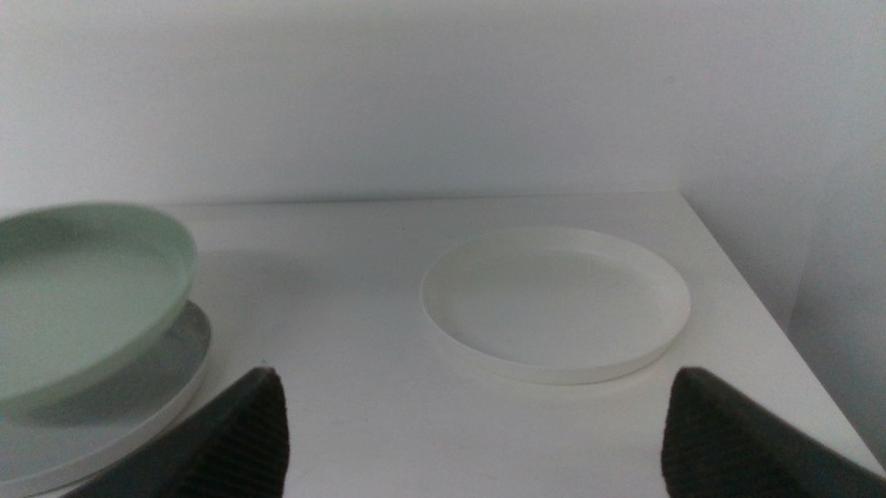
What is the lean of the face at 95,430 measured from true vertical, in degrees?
84 degrees
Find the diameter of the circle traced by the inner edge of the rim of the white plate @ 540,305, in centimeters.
17.7cm
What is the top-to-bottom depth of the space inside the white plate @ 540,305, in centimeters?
1.6cm
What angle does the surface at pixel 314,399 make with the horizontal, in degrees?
0 degrees
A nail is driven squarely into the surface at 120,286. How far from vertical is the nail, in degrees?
22 degrees
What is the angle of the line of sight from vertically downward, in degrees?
62 degrees
